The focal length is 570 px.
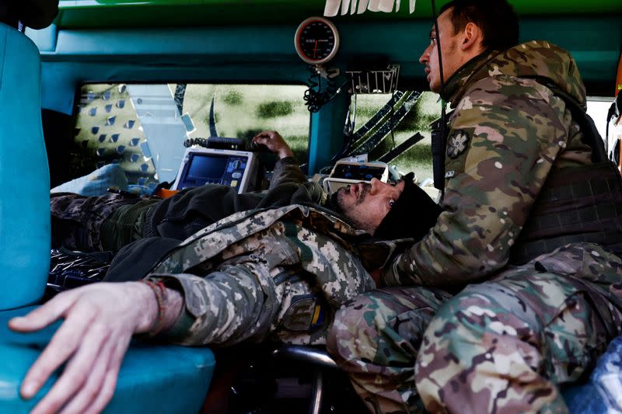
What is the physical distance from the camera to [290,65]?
11.8ft

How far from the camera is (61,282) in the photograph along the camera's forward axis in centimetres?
181

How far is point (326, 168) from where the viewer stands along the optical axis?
10.7 ft

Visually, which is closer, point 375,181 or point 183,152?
point 375,181

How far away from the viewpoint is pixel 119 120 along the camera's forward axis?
13.3 feet

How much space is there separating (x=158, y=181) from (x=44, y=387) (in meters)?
3.24

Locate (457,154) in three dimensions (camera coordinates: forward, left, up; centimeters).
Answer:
(148, -38, 14)

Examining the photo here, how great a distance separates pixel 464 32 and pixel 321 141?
5.71 feet

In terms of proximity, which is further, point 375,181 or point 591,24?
point 591,24

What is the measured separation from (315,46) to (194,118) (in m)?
1.04

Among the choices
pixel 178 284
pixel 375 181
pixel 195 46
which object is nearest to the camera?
pixel 178 284

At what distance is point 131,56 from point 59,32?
0.65m

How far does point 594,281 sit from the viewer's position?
1.29m

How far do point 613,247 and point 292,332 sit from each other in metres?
0.82

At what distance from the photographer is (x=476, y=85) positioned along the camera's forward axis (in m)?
1.57

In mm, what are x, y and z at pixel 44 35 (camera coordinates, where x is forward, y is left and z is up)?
(4129, 1939, 1251)

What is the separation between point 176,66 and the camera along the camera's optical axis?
385 cm

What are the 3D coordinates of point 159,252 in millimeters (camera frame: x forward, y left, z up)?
(1675, 447, -136)

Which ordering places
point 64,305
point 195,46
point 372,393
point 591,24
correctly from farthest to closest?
1. point 195,46
2. point 591,24
3. point 372,393
4. point 64,305

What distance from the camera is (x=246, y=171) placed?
3.17 meters

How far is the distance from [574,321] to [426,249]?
1.38ft

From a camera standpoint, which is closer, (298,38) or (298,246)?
(298,246)

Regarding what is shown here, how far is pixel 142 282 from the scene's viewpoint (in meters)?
1.00
